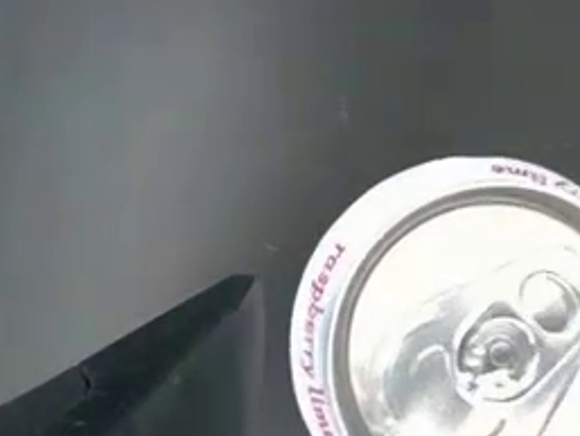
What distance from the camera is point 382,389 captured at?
0.366 feet

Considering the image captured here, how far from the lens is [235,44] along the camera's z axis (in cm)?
22.7

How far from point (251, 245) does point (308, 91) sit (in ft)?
0.165

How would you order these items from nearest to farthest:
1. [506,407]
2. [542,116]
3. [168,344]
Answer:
1. [168,344]
2. [506,407]
3. [542,116]

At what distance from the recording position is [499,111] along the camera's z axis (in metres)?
0.224

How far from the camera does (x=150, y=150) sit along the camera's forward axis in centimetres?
22.8

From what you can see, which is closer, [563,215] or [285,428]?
[563,215]

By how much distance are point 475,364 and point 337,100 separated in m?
0.132

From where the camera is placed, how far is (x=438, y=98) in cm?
22.5

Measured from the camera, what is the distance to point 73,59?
22.8 centimetres

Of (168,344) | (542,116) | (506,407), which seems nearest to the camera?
(168,344)

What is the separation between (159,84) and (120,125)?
17 mm

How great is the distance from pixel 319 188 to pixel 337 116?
0.076 ft

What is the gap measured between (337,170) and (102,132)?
71 millimetres

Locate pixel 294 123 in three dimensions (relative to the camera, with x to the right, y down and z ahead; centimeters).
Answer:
(0.2, -2.9, 22.7)

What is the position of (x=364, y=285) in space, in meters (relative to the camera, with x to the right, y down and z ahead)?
(0.012, 0.011, 0.115)

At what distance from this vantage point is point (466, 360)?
0.358 ft

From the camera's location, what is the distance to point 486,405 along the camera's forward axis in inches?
4.29

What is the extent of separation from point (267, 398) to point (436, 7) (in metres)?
0.132

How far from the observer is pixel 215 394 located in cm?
9.6

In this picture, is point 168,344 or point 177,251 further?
point 177,251

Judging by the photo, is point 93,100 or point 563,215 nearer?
point 563,215

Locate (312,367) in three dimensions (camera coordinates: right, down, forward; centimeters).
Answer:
(0.4, 2.3, 11.7)
